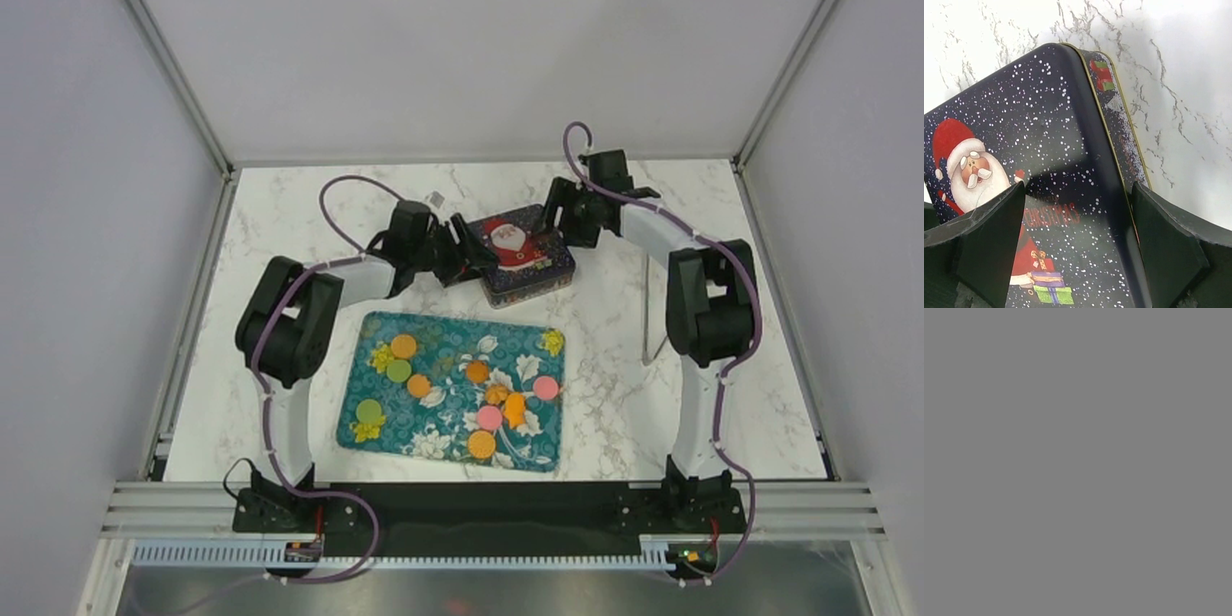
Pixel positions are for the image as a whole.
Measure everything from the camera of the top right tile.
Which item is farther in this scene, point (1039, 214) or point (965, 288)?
point (1039, 214)

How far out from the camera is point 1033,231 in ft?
0.53

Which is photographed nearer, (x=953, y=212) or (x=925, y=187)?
(x=953, y=212)

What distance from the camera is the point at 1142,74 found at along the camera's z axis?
16.4cm

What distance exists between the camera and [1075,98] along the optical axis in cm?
12.5

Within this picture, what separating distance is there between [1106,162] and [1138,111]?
2.41 inches

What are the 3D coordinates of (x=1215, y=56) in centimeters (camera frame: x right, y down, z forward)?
(7.8, -5.6, 14.1)

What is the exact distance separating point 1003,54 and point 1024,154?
119 mm

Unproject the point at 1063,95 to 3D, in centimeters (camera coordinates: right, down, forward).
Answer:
(-0.7, -3.0, 12.7)

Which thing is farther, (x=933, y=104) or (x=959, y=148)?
(x=933, y=104)

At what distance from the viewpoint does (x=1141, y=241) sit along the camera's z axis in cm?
12.7

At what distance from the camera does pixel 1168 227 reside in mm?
89

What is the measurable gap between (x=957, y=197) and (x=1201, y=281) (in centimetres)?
17.7

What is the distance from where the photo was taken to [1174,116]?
16.1 centimetres

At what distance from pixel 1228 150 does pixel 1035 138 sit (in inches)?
4.54

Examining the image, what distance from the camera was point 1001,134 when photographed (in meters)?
0.15

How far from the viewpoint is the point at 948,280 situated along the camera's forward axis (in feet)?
0.21

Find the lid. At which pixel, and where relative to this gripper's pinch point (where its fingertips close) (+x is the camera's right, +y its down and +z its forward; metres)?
(1078,188), offset (0.001, -0.002, -0.014)
